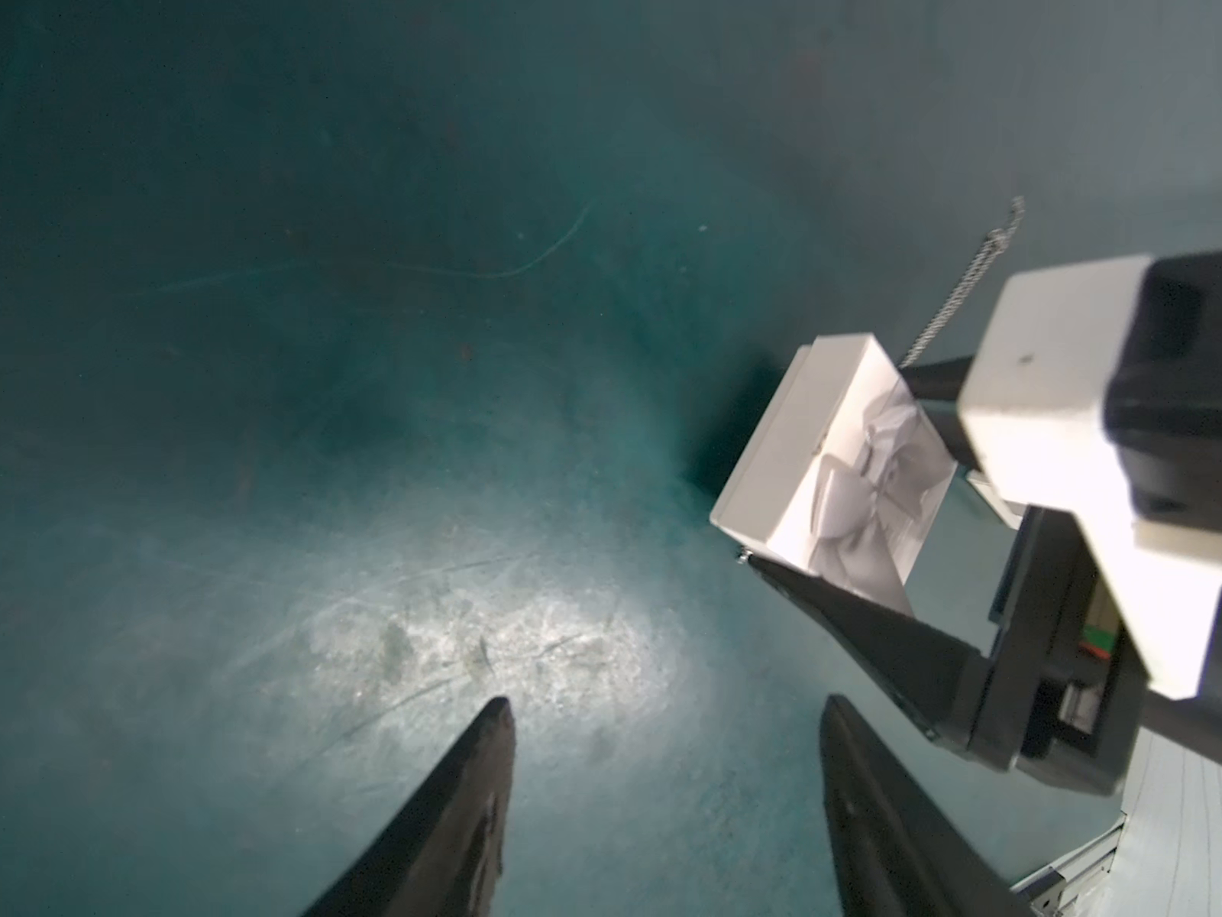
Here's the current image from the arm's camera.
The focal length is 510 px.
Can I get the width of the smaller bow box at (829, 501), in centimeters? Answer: 7.4 cm.
